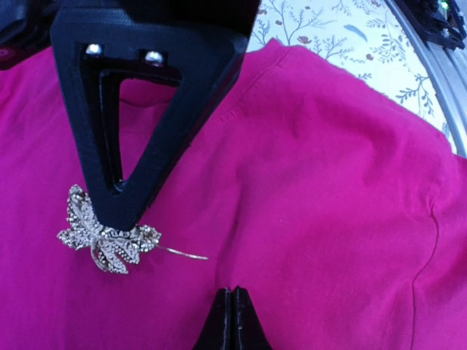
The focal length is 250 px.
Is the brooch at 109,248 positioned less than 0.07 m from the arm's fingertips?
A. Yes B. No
A
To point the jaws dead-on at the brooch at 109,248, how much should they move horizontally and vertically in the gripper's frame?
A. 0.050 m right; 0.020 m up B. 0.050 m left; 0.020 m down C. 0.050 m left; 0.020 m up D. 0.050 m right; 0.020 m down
C
